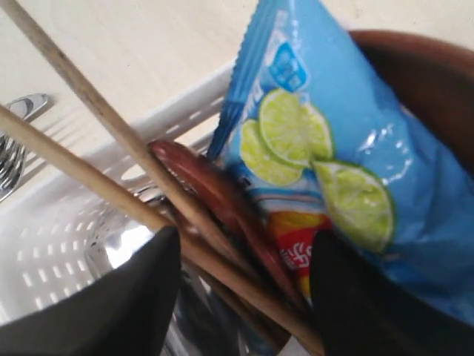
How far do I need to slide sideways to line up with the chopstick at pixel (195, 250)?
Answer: 0.6 in left
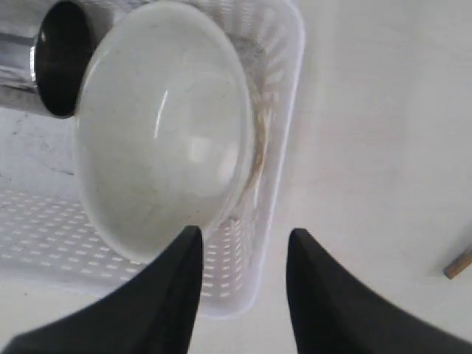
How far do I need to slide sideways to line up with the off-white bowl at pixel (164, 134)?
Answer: 1.8 in left
